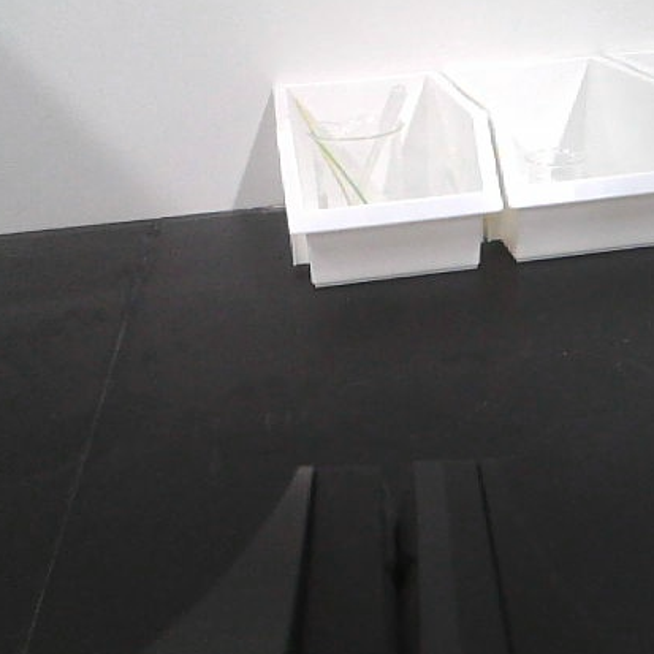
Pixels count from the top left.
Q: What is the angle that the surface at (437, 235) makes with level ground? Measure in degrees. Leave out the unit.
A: 78
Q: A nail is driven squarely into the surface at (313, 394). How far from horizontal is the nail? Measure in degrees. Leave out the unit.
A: 90
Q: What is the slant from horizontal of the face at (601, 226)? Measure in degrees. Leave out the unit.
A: 79
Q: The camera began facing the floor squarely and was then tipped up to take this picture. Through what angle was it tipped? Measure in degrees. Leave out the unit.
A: 62
